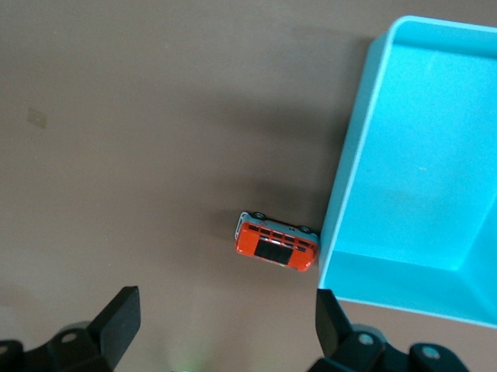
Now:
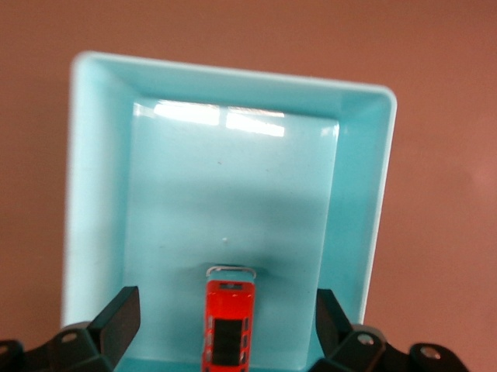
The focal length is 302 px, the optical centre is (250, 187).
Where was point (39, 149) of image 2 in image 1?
[283, 87]
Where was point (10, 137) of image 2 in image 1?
[261, 76]
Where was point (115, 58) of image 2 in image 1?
[422, 22]
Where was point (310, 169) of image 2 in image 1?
out of view
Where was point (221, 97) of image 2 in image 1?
[462, 47]
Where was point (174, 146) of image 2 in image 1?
[396, 88]
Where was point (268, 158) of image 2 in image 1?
[477, 101]
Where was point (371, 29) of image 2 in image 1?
out of view
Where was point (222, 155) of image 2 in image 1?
[436, 97]
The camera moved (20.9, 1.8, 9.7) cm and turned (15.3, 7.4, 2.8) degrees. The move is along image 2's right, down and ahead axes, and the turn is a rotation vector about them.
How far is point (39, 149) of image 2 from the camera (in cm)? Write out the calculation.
Same point in image 1: (283, 87)
Lens distortion: small
With the camera's turn undone = (283, 87) rotated by (-15.3, -7.4, -2.8) degrees = (240, 171)
Parallax in x = 240 - 39 = 201 px
Pixels from centre = 240 - 250 = -10 px
Depth = (focal length * move right - pixels from centre * move ahead) / parallax = (302 * 20.9 - (-10) * 9.7) / 201 = (6311.8 - (-97)) / 201 = 6408.8 / 201 = 31.9 cm
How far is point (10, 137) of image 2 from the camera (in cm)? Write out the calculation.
Same point in image 1: (261, 76)
Lens distortion: small
With the camera's turn undone = (261, 76) rotated by (-15.3, -7.4, -2.8) degrees = (219, 162)
Parallax in x = 219 - 10 = 209 px
Pixels from centre = 219 - 250 = -31 px
Depth = (focal length * move right - pixels from centre * move ahead) / parallax = (302 * 20.9 - (-31) * 9.7) / 209 = (6311.8 - (-300.7)) / 209 = 6612.5 / 209 = 31.6 cm
